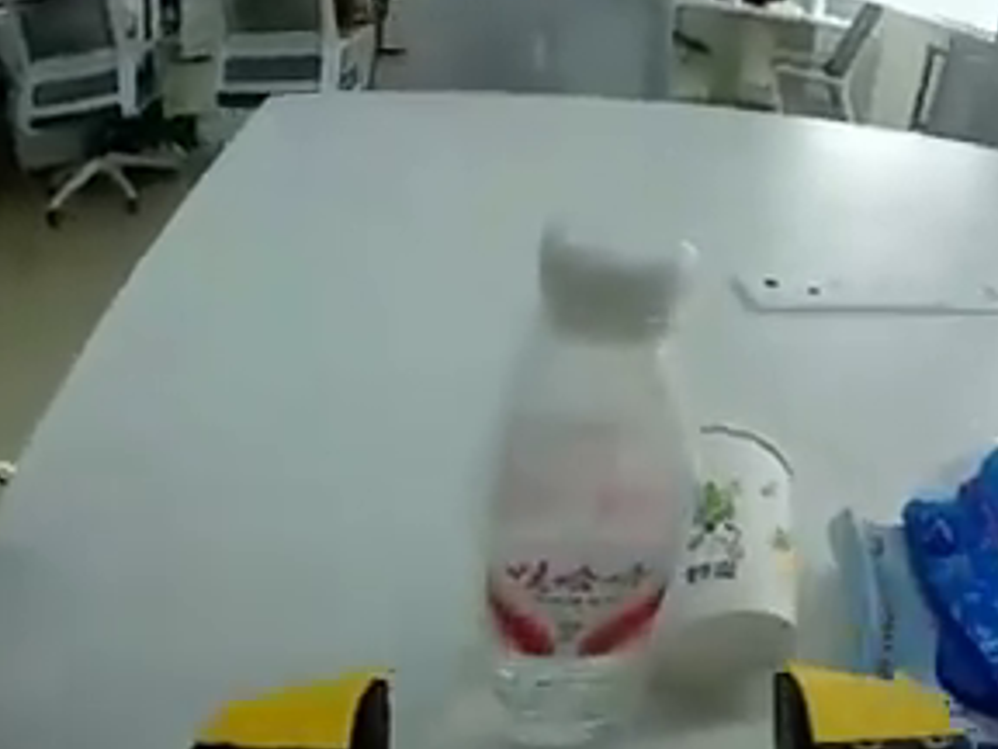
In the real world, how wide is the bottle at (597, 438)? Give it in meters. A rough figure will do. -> Probably around 0.04 m.
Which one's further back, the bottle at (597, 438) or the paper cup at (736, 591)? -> The paper cup, it's more distant.
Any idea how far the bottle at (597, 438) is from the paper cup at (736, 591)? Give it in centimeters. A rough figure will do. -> It comes to 10 cm.
